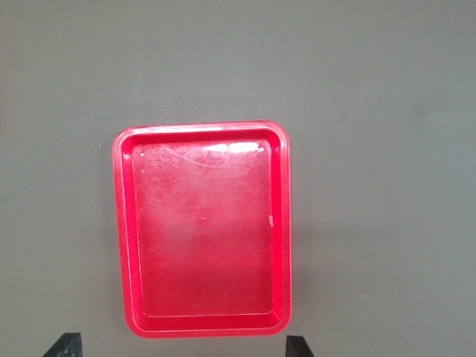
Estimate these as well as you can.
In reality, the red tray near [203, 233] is 26.9 centimetres wide.
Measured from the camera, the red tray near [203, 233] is 56.5 centimetres away.
